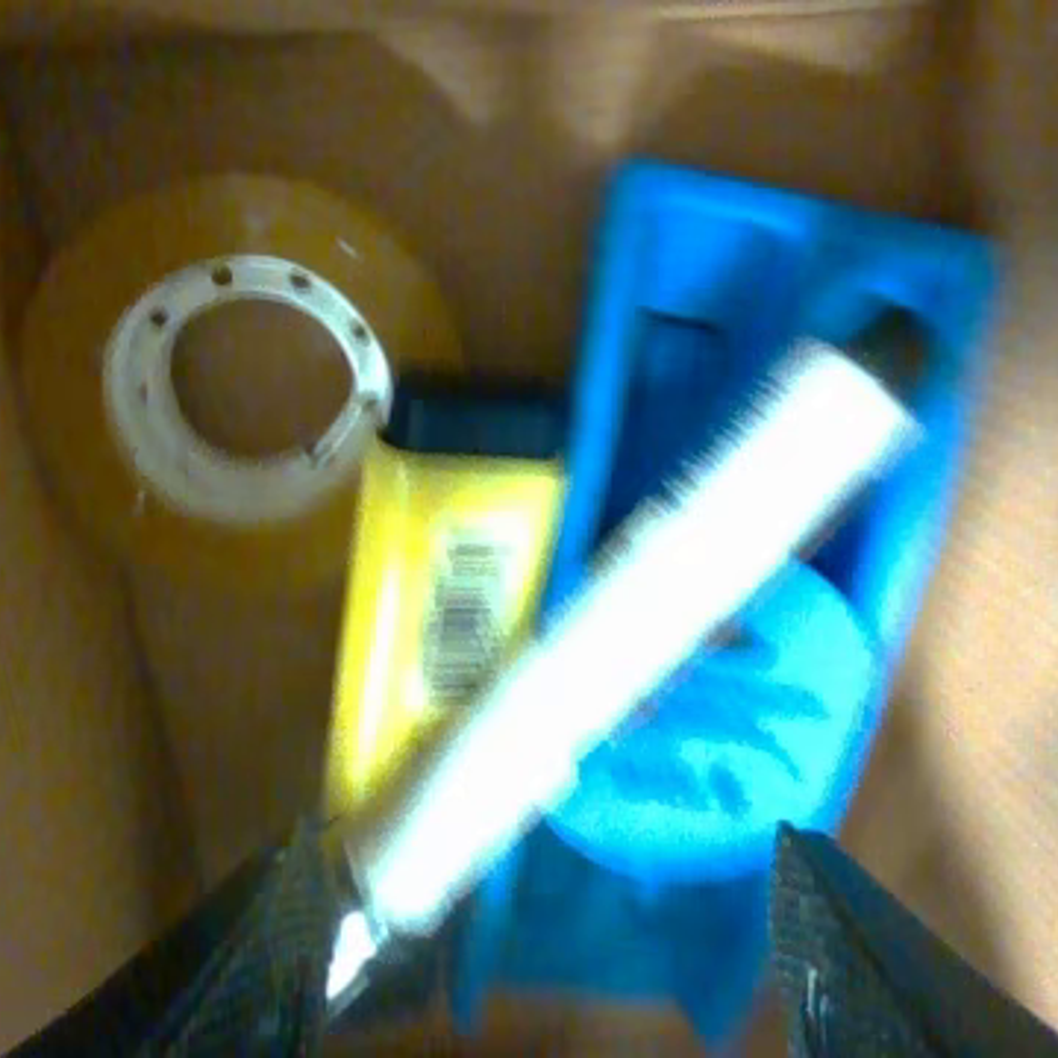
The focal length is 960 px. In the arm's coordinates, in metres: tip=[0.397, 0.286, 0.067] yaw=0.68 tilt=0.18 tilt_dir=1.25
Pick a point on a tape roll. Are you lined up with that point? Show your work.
Tape roll: pixel (207, 512)
Where the gripper would land: (524, 737)
Offset right in the image ≈ -0.041 m
Offset up in the image ≈ 0.023 m
Image right, in the arm's axes = (cos(yaw), sin(yaw)) = (cos(0.68), sin(0.68)) = (0.778, 0.629)
Image up, in the arm's axes = (-sin(yaw), cos(yaw)) = (-0.629, 0.778)
Move = offset right × image right + offset up × image up = -0.041 × (0.778, 0.629) + 0.023 × (-0.629, 0.778) = (-0.046, -0.008) m
Target = tip + move = (0.397, 0.286) + (-0.046, -0.008) = (0.351, 0.278) m
Distance to move = √((-0.046)² + (-0.008)²) = 0.047 m
Lined up (within 0.02 m)? 0.047 ≥ 0.02, so no
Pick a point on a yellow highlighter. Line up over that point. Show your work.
Yellow highlighter: pixel (462, 468)
Where the gripper would land: (524, 737)
Offset right in the image ≈ -0.006 m
Offset up in the image ≈ 0.033 m
Image right, in the arm's axes = (cos(yaw), sin(yaw)) = (cos(0.68), sin(0.68)) = (0.778, 0.629)
Image up, in the arm's axes = (-sin(yaw), cos(yaw)) = (-0.629, 0.778)
Move = offset right × image right + offset up × image up = -0.006 × (0.778, 0.629) + 0.033 × (-0.629, 0.778) = (-0.025, 0.022) m
Target = tip + move = (0.397, 0.286) + (-0.025, 0.022) = (0.372, 0.308) m
Distance to move = √((-0.025)² + 0.022²) = 0.033 m
Lined up before moving (within 0.02 m)? 0.033 ≥ 0.02, so no
